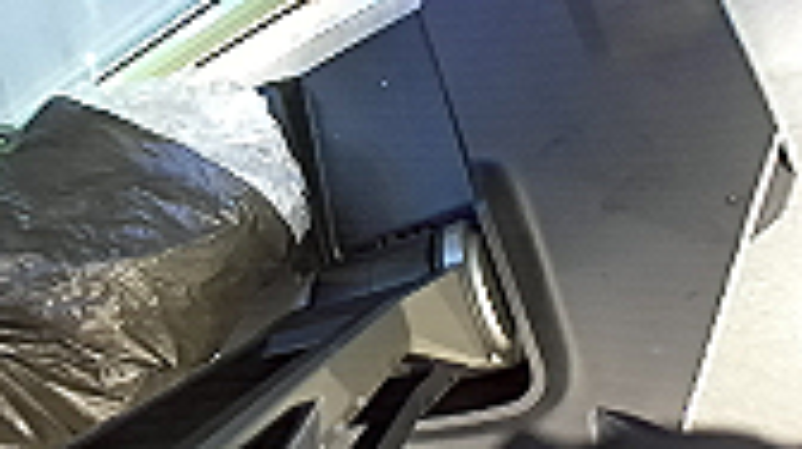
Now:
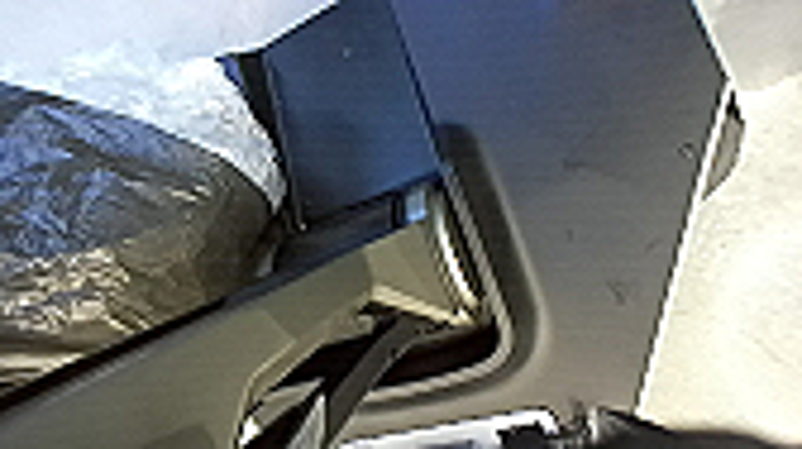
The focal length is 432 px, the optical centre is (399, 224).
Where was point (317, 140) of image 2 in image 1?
[353, 168]
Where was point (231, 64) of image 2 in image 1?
[273, 93]
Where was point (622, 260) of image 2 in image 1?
[661, 307]
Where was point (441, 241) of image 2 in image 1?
[475, 281]
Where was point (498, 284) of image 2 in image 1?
[532, 326]
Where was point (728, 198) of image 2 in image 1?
[773, 233]
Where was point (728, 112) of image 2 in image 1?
[776, 166]
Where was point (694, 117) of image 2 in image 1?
[742, 166]
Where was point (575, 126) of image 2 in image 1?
[614, 169]
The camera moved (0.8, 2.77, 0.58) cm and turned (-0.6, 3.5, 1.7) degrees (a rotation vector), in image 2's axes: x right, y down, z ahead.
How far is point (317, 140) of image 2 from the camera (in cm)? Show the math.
Match in image 1: (353, 168)
Lens distortion: small
Corrected for the turn = (353, 168) rotated by (0.6, -3.5, -1.7) degrees = (324, 165)
Parallax in y = 165 - 140 = 25 px
Pixels from centre = 165 - 224 = -59 px
Depth = (focal length * move down - pixels from centre * move ahead) / parallax = (432 * 2.77 - (-59) * 0.58) / 25 = (1196.64 - (-34.22)) / 25 = 1230.86 / 25 = 49.2 cm
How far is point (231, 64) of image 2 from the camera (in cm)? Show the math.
Match in image 1: (273, 93)
Lens distortion: small
Corrected for the turn = (273, 93) rotated by (0.6, -3.5, -1.7) degrees = (239, 90)
Parallax in y = 90 - 64 = 26 px
Pixels from centre = 90 - 224 = -134 px
Depth = (focal length * move down - pixels from centre * move ahead) / parallax = (432 * 2.77 - (-134) * 0.58) / 26 = (1196.64 - (-77.72)) / 26 = 1274.36 / 26 = 49.0 cm
